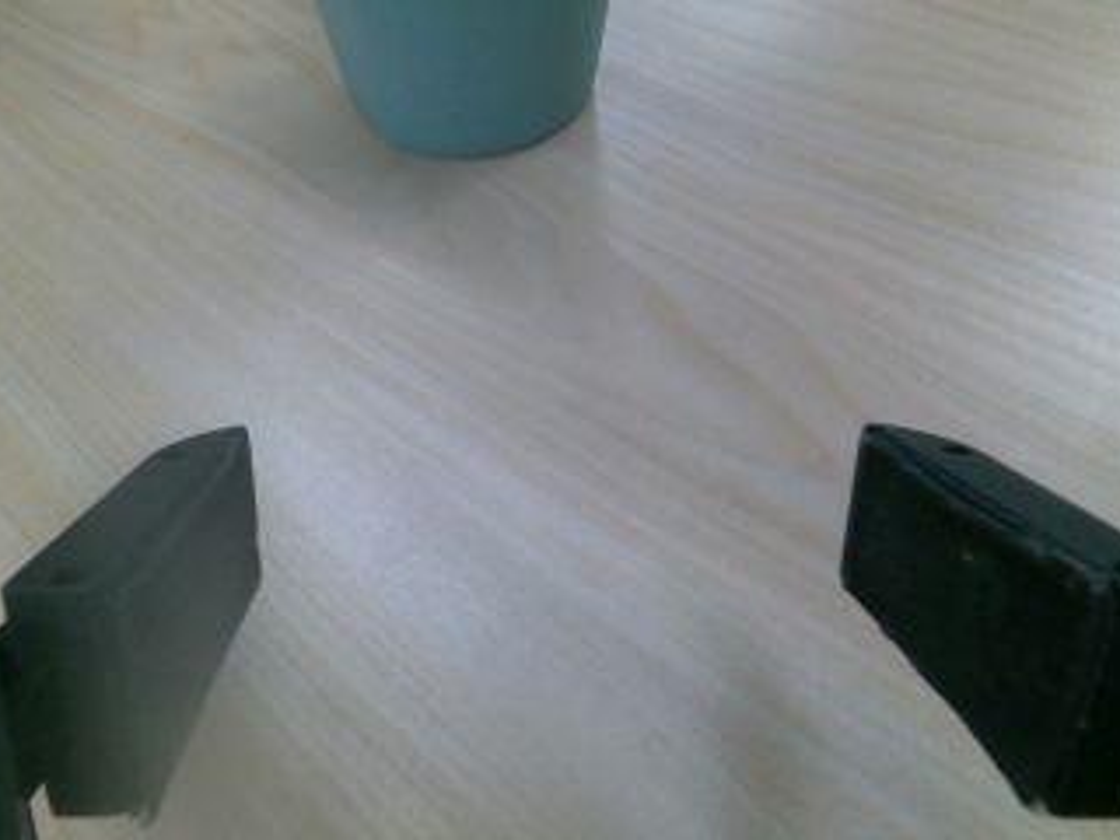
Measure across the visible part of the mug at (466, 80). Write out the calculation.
Physical size ≈ 6.5 cm
Endpoints: (344, 80), (593, 80)
Size in the image = 593 - 344 = 249 px
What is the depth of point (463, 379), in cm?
16.2
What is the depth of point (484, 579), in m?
0.137
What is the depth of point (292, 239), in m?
0.189
